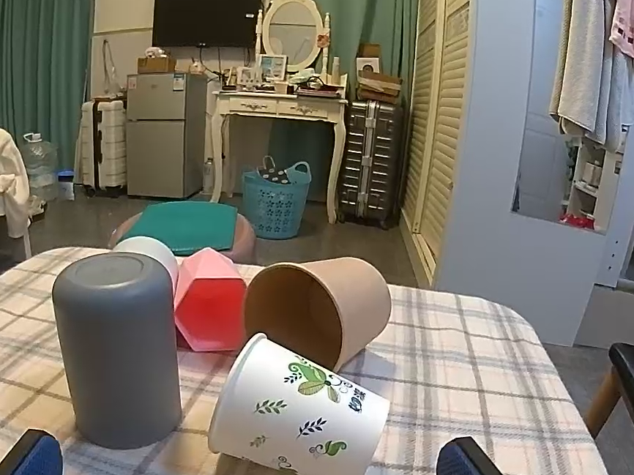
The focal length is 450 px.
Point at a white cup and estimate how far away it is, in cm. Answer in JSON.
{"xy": [286, 413], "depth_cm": 21.5}
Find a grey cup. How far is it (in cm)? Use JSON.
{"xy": [111, 300], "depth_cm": 22.0}
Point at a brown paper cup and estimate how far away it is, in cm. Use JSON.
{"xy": [290, 300], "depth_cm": 34.4}
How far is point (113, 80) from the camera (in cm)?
290.4
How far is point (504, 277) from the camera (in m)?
1.346
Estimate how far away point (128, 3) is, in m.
2.625
